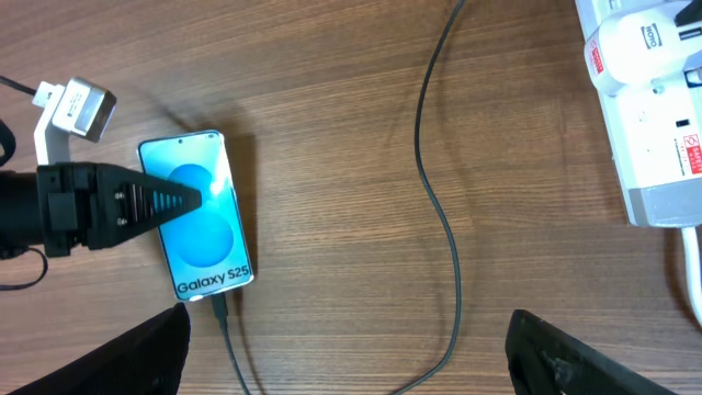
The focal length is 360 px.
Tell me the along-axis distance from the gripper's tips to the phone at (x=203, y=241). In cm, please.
Approx. 19.5 centimetres
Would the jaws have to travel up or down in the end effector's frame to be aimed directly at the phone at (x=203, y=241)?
Down
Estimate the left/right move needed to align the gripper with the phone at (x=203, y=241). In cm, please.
12.8 centimetres left
